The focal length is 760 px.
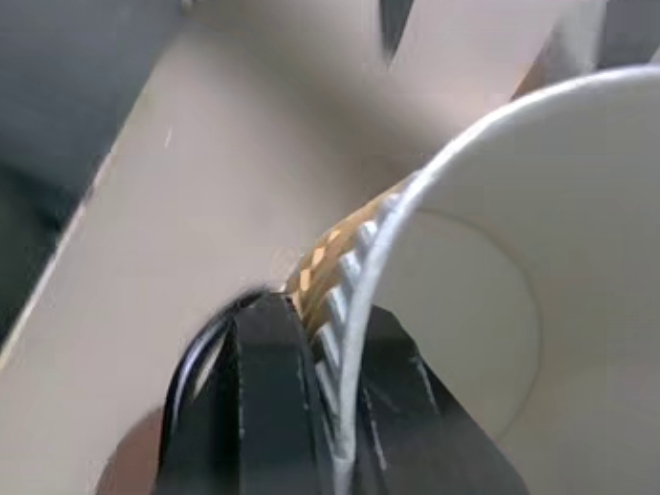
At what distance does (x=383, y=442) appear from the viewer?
0.064 metres

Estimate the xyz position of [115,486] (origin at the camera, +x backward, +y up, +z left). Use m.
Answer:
(-0.269, -0.088, 0.078)

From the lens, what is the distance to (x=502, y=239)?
133mm

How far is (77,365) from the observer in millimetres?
289

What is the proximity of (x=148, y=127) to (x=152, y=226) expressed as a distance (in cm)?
5.3

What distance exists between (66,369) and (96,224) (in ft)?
0.217

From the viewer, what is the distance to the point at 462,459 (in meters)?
0.065

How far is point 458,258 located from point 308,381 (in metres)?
0.070

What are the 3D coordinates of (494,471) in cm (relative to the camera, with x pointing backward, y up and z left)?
(-6.5, -1.9, -1.4)

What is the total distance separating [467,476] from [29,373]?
25.5 cm

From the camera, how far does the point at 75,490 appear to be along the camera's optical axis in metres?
0.269

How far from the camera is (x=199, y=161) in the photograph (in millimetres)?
349

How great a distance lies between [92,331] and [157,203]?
0.067 m

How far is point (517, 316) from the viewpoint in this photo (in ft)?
0.469

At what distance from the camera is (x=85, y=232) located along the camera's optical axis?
0.315m

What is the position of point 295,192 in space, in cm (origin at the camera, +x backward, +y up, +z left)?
(-35.8, 2.6, 1.7)

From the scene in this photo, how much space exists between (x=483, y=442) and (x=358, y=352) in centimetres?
1.3

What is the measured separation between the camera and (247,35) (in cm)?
39.4
